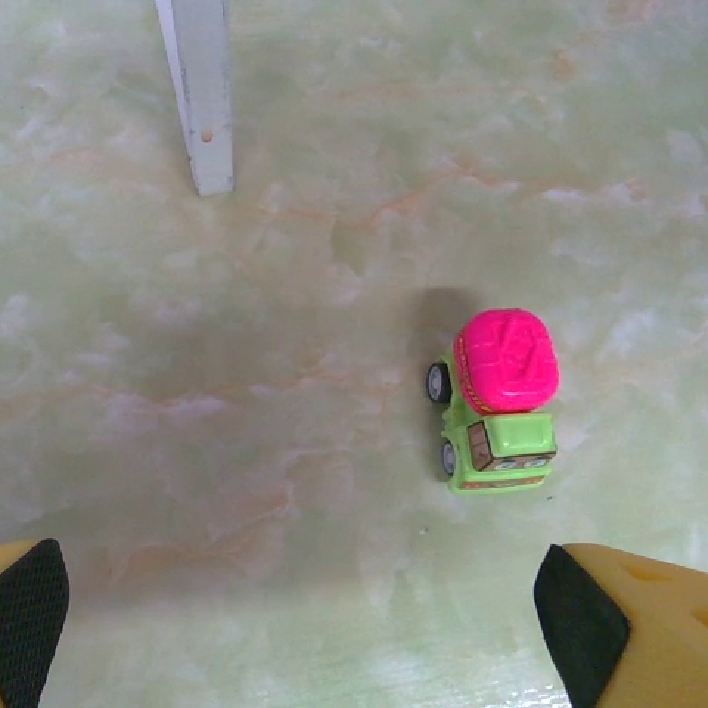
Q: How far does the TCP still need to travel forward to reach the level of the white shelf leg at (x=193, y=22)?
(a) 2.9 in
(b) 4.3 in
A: a
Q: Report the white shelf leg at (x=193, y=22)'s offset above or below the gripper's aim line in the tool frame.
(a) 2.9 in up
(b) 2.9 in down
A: a
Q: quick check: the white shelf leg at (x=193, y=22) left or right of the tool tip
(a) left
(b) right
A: a
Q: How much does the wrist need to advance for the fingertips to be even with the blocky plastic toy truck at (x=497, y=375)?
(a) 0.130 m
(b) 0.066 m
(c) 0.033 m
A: b
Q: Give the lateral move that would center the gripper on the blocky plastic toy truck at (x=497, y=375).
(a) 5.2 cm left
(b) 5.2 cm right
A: b
